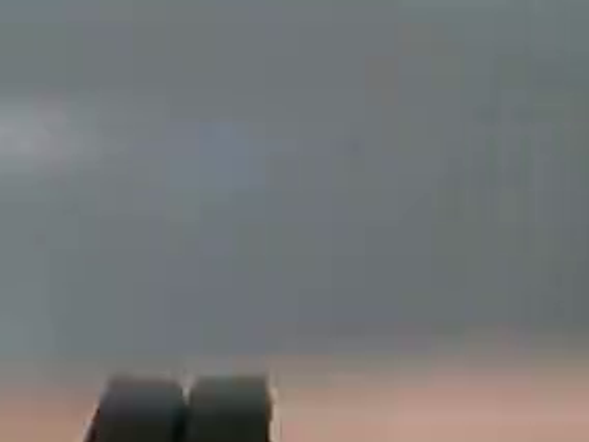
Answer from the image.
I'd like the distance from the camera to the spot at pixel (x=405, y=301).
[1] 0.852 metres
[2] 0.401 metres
[2] 0.401 metres
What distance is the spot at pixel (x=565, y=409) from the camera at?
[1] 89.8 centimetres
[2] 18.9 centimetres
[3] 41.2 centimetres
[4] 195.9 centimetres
[3] 41.2 centimetres
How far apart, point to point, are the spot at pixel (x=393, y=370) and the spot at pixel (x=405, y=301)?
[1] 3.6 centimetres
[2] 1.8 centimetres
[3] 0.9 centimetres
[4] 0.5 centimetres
[1] 3.6 centimetres
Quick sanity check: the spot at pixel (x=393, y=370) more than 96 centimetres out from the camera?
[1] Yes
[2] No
[2] No
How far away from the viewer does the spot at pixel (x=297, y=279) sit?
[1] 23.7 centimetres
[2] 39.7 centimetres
[2] 39.7 centimetres
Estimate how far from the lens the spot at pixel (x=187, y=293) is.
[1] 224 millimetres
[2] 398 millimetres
[2] 398 millimetres
